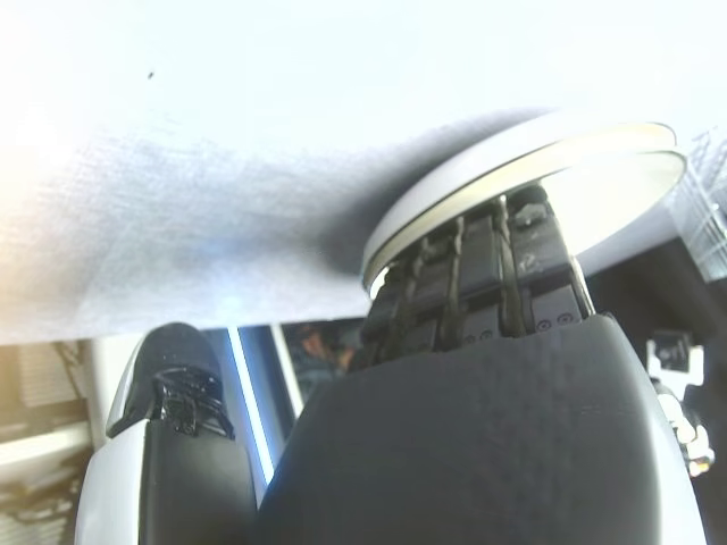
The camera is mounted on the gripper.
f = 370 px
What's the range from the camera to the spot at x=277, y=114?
approx. 124 mm
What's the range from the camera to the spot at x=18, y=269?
approx. 148 mm
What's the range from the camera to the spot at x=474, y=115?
approx. 161 mm
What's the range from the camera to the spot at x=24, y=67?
approx. 84 mm
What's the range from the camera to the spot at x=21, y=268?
approx. 148 mm
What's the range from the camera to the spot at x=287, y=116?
approx. 127 mm
